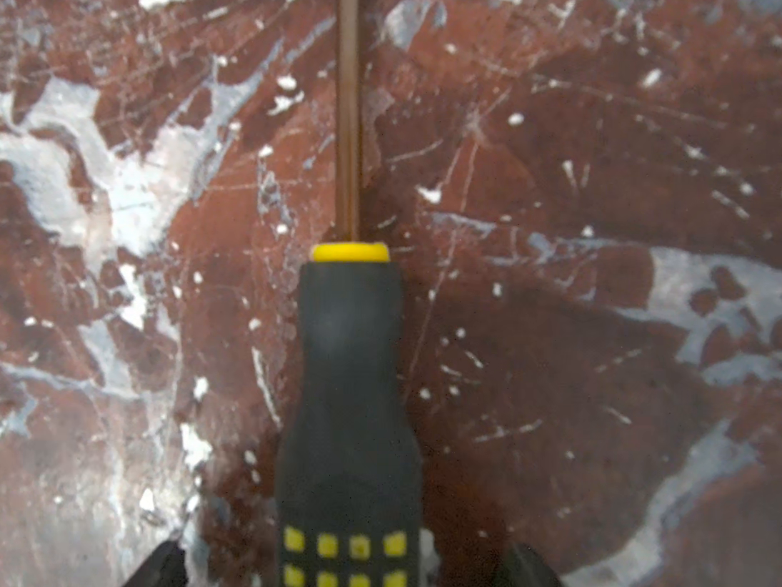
Find the gripper displacement, left-right and up-down in the camera view, that aligns it with the yellow-black screwdriver near (347, 450). Use centimeters. Return JSON. Positive means right and down. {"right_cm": 0.3, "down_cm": -3.1}
